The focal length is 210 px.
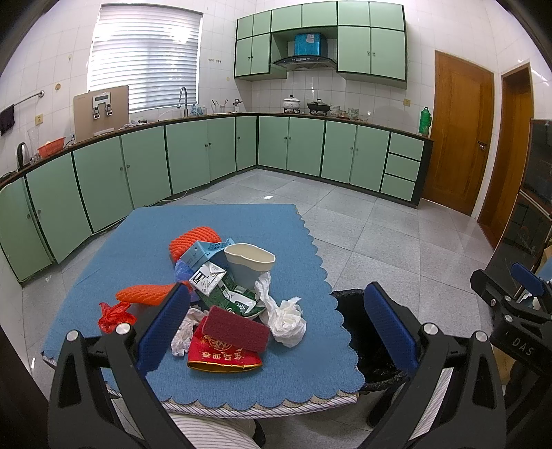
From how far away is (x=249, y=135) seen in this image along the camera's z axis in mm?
2504

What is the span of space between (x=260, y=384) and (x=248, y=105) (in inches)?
137.89

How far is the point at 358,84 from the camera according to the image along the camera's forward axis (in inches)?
83.33

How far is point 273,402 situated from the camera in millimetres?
195

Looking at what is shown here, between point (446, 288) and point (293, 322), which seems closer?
point (293, 322)

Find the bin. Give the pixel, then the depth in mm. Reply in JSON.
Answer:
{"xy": [366, 338], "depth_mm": 631}

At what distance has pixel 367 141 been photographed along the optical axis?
6.424 feet

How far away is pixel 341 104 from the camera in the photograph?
2.363 m

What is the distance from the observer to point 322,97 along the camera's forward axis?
2444 millimetres

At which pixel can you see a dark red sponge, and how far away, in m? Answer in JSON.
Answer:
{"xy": [234, 333], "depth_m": 0.244}

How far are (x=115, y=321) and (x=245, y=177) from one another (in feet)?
7.995

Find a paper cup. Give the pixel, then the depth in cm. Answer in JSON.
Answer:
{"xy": [248, 264], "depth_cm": 33.4}

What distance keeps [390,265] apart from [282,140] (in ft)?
6.415

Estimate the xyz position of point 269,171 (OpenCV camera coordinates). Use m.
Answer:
(-0.110, -0.749, 2.792)

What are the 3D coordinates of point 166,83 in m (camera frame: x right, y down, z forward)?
(-1.254, -1.604, 1.727)

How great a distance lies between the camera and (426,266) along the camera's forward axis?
1.165m

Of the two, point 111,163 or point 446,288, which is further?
point 111,163

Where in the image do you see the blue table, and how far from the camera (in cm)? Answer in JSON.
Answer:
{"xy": [137, 242], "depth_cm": 45.7}

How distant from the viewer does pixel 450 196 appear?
205.9 centimetres

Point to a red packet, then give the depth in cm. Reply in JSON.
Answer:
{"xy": [221, 360], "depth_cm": 22.4}

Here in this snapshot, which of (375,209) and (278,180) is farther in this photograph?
(278,180)

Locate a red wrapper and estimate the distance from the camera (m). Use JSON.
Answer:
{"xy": [111, 316], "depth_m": 0.231}

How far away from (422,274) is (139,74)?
9.914 feet
